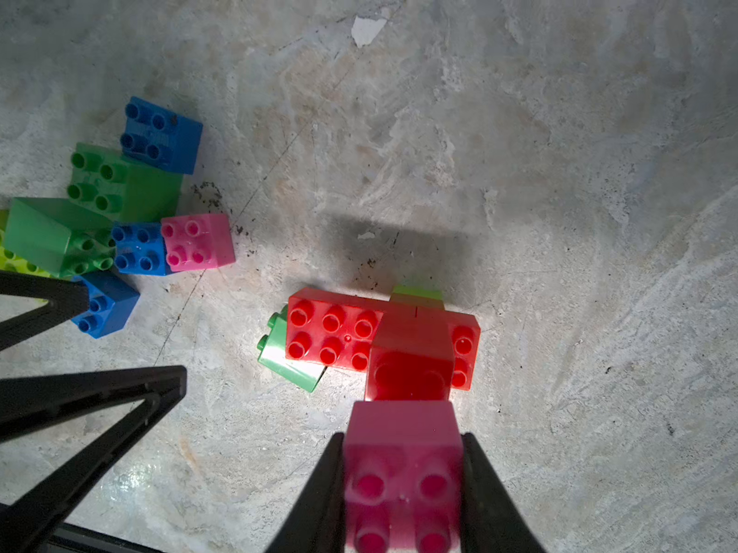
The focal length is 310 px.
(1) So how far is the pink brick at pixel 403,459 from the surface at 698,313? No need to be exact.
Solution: Close to 23 centimetres.
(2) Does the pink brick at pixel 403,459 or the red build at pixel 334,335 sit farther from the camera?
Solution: I'd go with the red build.
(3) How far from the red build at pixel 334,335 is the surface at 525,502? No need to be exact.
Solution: Looks like 20 centimetres.
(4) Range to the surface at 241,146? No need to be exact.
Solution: About 21 centimetres from the camera.
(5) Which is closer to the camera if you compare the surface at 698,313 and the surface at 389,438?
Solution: Pretty sure it's the surface at 389,438.
